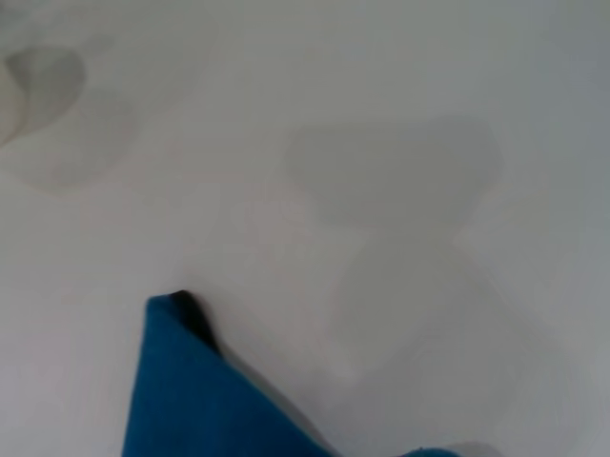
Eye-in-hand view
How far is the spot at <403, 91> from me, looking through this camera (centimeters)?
The spot at <403, 91> sits about 30.9 centimeters away.
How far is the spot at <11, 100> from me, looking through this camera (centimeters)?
The spot at <11, 100> sits about 34.1 centimeters away.
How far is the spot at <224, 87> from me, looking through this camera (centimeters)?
The spot at <224, 87> sits about 32.8 centimeters away.
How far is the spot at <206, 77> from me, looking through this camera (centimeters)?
The spot at <206, 77> sits about 33.4 centimeters away.
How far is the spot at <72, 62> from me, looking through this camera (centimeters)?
The spot at <72, 62> sits about 35.7 centimeters away.
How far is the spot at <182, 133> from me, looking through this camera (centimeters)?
The spot at <182, 133> sits about 31.6 centimeters away.
